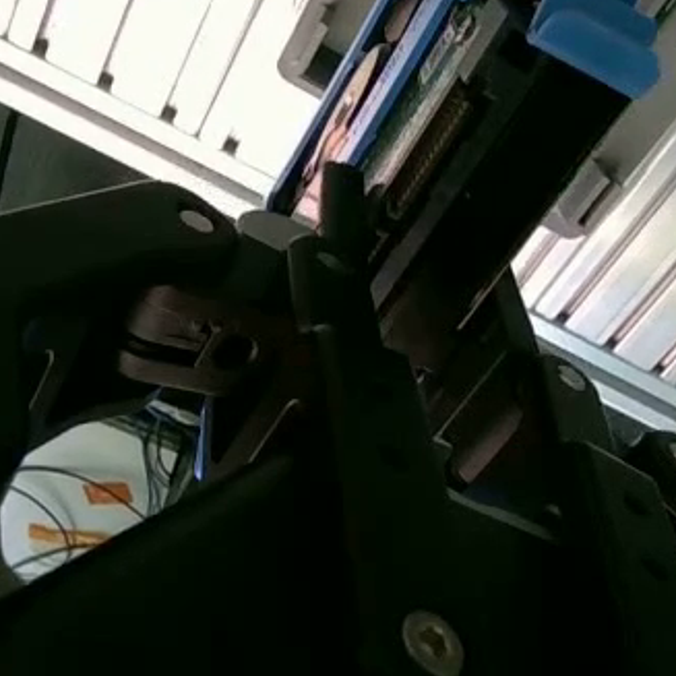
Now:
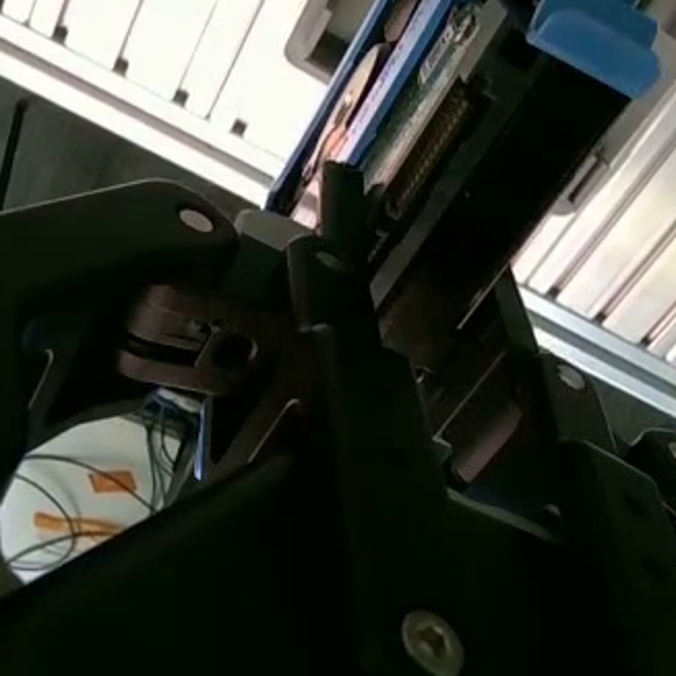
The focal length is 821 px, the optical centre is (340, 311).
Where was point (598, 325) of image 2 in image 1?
[608, 351]
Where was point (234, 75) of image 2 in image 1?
[225, 90]
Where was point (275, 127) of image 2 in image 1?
[268, 144]
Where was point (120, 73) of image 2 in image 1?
[105, 88]
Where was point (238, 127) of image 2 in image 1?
[230, 144]
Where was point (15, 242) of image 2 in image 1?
on the gripper
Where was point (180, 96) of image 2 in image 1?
[168, 112]
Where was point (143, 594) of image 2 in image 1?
on the gripper
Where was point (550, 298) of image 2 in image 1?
[559, 324]
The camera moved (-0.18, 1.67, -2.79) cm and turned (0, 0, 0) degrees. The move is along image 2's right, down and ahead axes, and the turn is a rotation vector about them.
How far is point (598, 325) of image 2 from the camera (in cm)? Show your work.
In image 1: (608, 351)
Lens distortion: small
Without the rotation = (608, 351) rotated by (0, 0, 0) degrees = (608, 351)
Disparity in y = 351 - 325 = 26 px
Pixels from centre = 351 - 311 = 40 px
Depth = (focal length × move down - pixels from centre × move ahead) / disparity = (821 × 1.67 - 40 × (-2.79)) / 26 = (1371.07 - (-111.6)) / 26 = 1482.67 / 26 = 57.0 cm
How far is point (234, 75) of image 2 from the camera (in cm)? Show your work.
In image 1: (225, 90)
Lens distortion: small
Without the rotation = (225, 90) rotated by (0, 0, 0) degrees = (225, 90)
Disparity in y = 90 - 75 = 15 px
Pixels from centre = 90 - 311 = -221 px
Depth = (focal length × move down - pixels from centre × move ahead) / disparity = (821 × 1.67 - (-221) × (-2.79)) / 15 = (1371.07 - 616.59) / 15 = 754.48 / 15 = 50.3 cm
